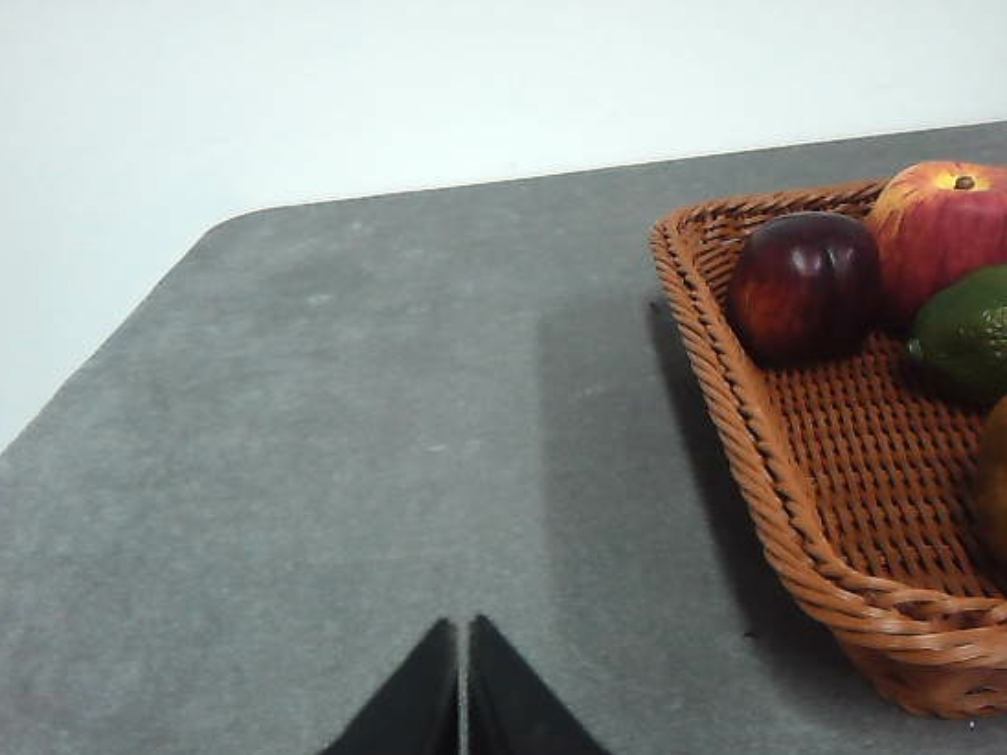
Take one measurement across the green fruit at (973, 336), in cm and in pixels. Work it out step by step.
Actual size ≈ 5.0 cm
Edge pixels: (973, 272), (973, 405)
Apparent size = 405 − 272 = 133 px
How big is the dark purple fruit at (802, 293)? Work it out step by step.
Actual size ≈ 6.3 cm
Edge pixels: (791, 213), (811, 359)
Apparent size = √((811 − 791)² + (359 − 213)²) = 147 px
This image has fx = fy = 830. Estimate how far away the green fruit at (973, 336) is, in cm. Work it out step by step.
Distance from the camera = focal length × actual size ÷ apparent size = 830 × 5.0 ÷ 133 = 31.2 cm
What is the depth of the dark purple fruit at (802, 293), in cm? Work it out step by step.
Distance from the camera = focal length × actual size ÷ apparent size = 830 × 6.3 ÷ 147 = 35.6 cm
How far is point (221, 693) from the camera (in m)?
0.273
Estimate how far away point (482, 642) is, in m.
0.111
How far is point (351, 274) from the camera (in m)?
0.577
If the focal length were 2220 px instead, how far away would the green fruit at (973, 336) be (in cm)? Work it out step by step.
Distance from the camera = focal length × actual size ÷ apparent size = 2220 × 5.0 ÷ 133 = 83.5 cm
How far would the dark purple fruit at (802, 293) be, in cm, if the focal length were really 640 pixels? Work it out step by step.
Distance from the camera = focal length × actual size ÷ apparent size = 640 × 6.3 ÷ 147 = 27.4 cm
